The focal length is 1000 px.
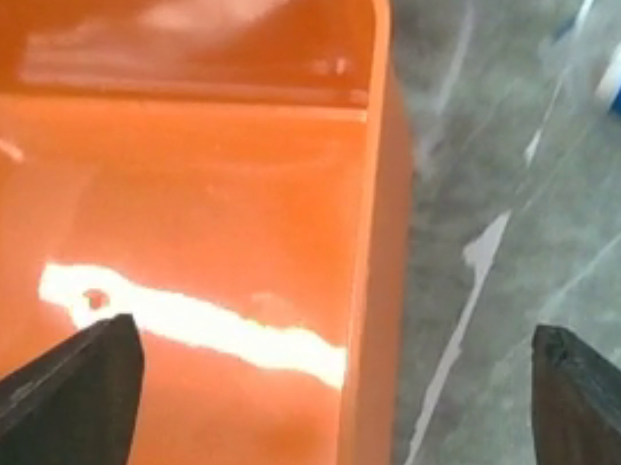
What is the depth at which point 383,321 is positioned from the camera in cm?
24.1

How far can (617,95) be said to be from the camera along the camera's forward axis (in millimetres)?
297

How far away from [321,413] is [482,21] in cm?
14.1

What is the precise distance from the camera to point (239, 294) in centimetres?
33.2

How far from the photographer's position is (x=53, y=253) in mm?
346

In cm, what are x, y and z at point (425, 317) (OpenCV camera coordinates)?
(3.8, 2.7, 32.2)

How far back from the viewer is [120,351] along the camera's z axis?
0.469 ft

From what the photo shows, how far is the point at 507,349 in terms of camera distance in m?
0.315

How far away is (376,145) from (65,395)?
10.1cm

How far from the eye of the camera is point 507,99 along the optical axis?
328mm

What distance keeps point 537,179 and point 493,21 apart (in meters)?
0.056

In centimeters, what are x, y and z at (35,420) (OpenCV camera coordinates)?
(-2.9, 2.0, 10.8)

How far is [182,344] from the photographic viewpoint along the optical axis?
333 mm

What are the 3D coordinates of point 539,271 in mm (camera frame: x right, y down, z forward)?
(74, 12, 317)

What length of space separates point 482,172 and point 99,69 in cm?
12.9

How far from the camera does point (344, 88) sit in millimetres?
324

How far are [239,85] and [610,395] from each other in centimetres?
24.1

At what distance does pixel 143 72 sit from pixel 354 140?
0.072 metres
